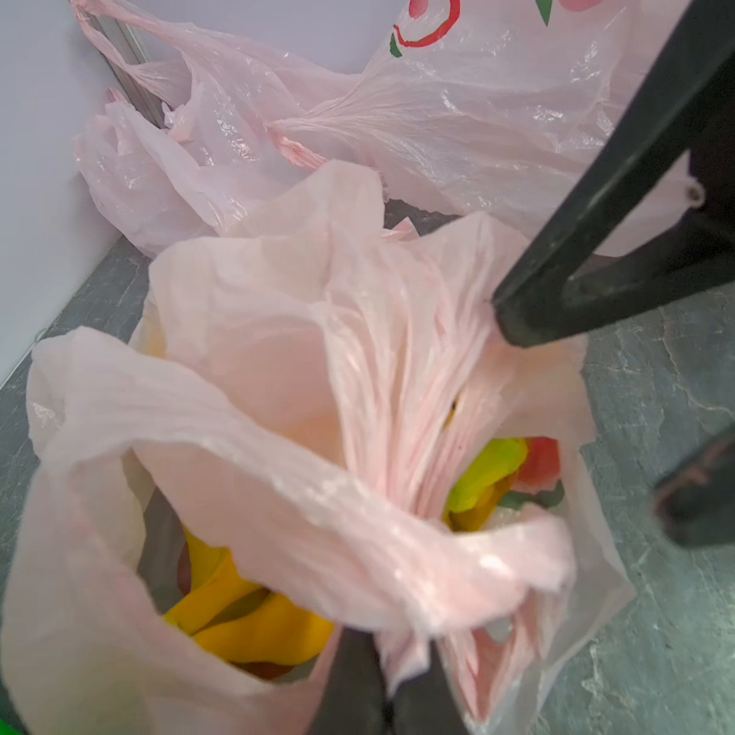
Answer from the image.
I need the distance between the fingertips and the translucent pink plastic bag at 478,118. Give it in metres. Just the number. 0.299
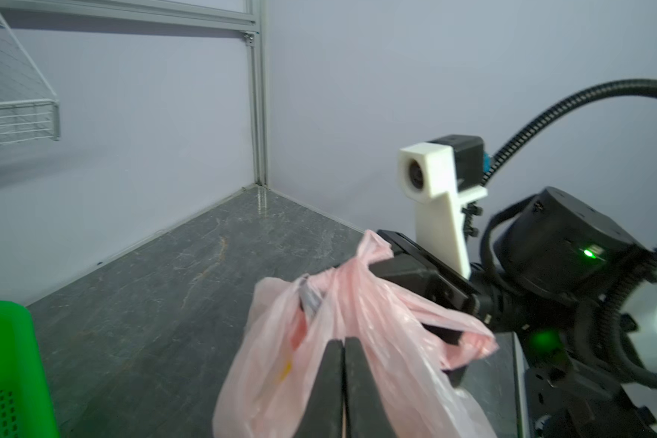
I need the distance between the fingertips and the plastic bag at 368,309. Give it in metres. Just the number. 0.042
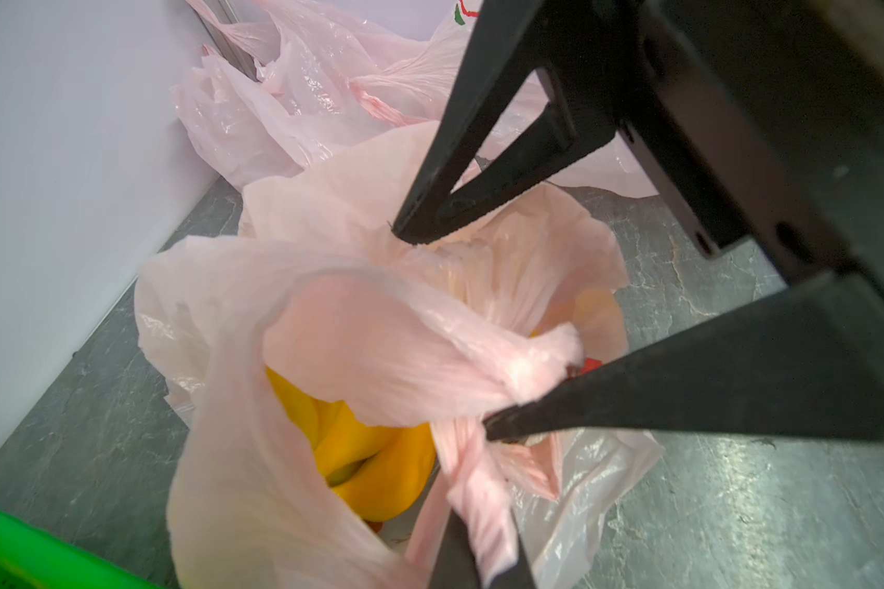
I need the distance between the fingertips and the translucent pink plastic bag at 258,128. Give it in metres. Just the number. 0.382
